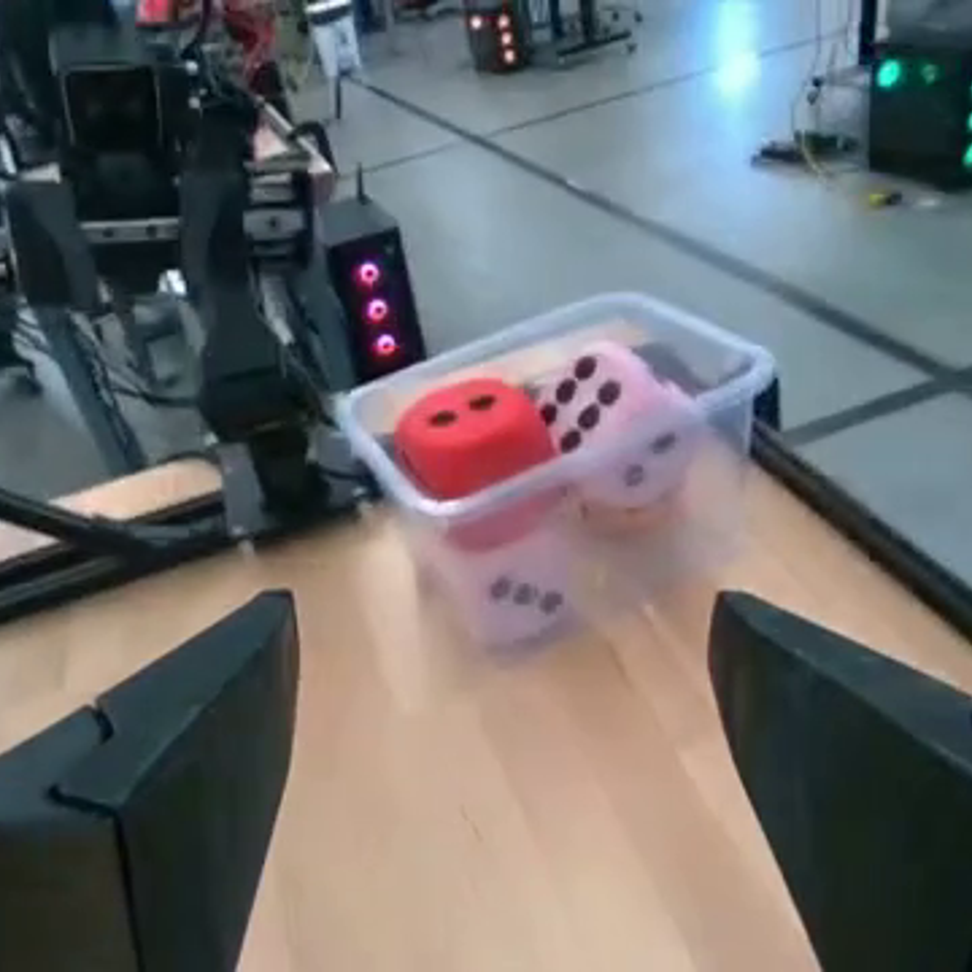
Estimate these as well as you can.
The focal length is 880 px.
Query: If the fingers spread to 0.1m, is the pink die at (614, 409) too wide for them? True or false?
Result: false
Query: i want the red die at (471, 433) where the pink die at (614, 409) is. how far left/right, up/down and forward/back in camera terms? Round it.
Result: right by 0.09m, up by 0.02m, forward by 0.01m
